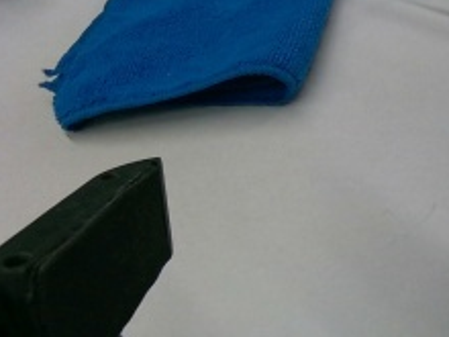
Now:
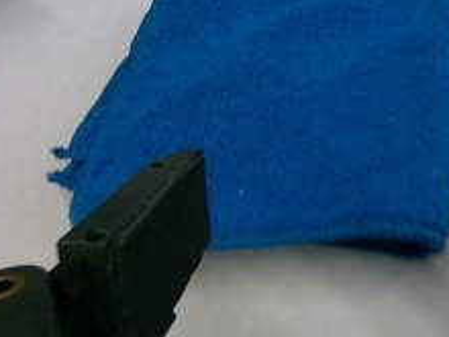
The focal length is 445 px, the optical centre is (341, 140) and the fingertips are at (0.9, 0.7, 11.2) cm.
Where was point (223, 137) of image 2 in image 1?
[161, 46]
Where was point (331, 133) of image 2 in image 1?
[234, 37]
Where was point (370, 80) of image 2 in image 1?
[265, 4]
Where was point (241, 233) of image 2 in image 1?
[164, 92]
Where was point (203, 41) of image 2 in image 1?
out of view
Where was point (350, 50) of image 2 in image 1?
out of view
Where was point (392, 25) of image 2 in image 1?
out of view
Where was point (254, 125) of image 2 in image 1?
[183, 38]
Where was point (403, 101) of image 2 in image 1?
[282, 11]
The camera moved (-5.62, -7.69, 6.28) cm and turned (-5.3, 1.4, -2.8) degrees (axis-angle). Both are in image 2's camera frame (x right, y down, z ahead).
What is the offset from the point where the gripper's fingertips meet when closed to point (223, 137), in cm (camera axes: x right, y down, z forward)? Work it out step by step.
In image 1: (161, 46)
Lens distortion: small
With the camera's turn undone = (161, 46) rotated by (5.3, -1.4, 2.8) degrees = (149, -9)
Shift in y = -9 - 137 = -146 px
Pixels from centre = -9 - 140 = -149 px
Depth = (focal length * move down - pixels from centre * move ahead) / shift = (445 * (-7.69) - (-149) * 6.28) / (-146) = (-3422.05 - (-935.72)) / (-146) = -2486.33 / (-146) = 17.0 cm
Right of the camera = (x - centre x) * depth / focal length = (223 - 341) * 17.0 / 445 = -4.5 cm
Down from the camera = (y - centre y) * depth / focal length = (137 - 140) * 17.0 / 445 = -0.1 cm
Offset = (right, down, depth) - fingertips = (-4.5, -0.1, 17.0) - (0.9, 0.7, 11.2) = (-5.4, -0.8, 5.8) cm
Would closing now pinch that exact spot? no
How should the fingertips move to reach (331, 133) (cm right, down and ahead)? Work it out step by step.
In image 1: (234, 37)
Lens distortion: small
With the camera's turn undone = (234, 37) rotated by (5.3, -1.4, 2.8) degrees = (226, -14)
Shift in y = -14 - 133 = -147 px
Pixels from centre = -14 - 140 = -154 px
Depth = (focal length * move down - pixels from centre * move ahead) / shift = (445 * (-7.69) - (-154) * 6.28) / (-147) = (-3422.05 - (-967.12)) / (-147) = -2454.93 / (-147) = 16.7 cm
Right of the camera = (x - centre x) * depth / focal length = (331 - 341) * 16.7 / 445 = -0.4 cm
Down from the camera = (y - centre y) * depth / focal length = (133 - 140) * 16.7 / 445 = -0.3 cm
Offset = (right, down, depth) - fingertips = (-0.4, -0.3, 16.7) - (0.9, 0.7, 11.2) = (-1.3, -1.0, 5.5) cm
Would closing now pinch that exact spot? no
